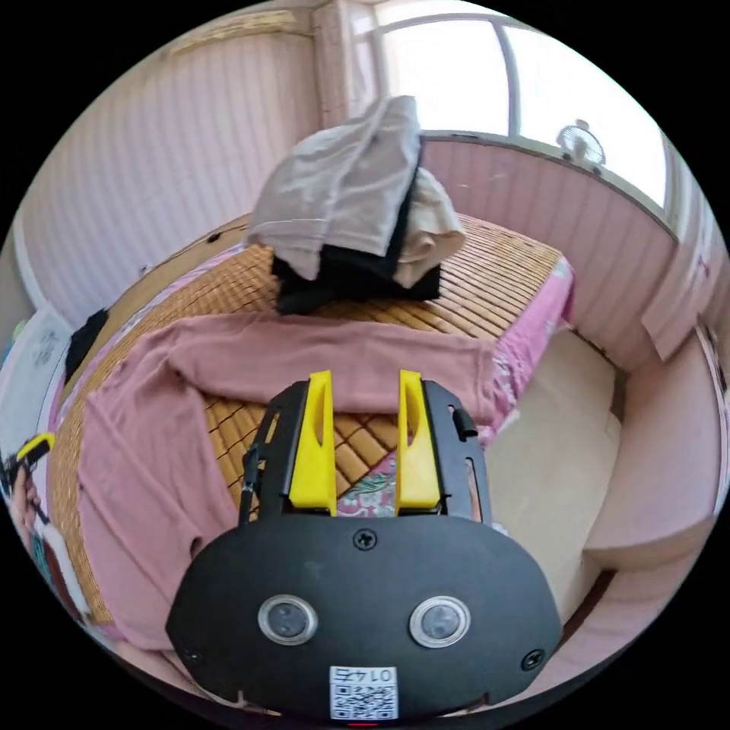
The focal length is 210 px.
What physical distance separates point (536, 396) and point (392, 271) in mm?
968

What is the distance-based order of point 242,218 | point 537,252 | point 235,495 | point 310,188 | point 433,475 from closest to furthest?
point 433,475, point 235,495, point 310,188, point 537,252, point 242,218

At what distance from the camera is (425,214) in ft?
0.920

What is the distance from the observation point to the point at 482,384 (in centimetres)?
24.8

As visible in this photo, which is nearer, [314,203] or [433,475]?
[433,475]

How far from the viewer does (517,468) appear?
2.145ft

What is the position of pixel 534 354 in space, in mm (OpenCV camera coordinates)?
(293, -31, 303)

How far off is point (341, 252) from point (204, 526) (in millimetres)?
393

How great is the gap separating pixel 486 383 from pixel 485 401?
0.029 meters

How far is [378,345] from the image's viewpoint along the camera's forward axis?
28.7 cm

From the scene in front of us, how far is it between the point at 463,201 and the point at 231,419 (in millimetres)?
1584

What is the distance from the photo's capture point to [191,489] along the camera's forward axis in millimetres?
186

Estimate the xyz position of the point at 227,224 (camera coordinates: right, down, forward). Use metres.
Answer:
(-1.048, -1.119, 1.188)

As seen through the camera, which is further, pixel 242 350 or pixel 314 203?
pixel 242 350

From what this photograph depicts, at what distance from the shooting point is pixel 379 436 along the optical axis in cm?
22.5

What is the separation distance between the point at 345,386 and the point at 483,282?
35.3 centimetres

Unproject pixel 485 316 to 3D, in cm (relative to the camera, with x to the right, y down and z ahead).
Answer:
(19.9, -9.3, 31.6)

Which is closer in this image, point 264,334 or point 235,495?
point 235,495

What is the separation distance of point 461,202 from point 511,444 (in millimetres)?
1404

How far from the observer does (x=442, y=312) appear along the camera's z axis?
33.1 cm

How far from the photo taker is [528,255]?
0.464 metres

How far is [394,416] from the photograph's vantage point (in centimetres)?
23.7

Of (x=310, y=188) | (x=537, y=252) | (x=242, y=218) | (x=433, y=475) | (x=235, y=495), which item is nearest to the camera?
(x=433, y=475)
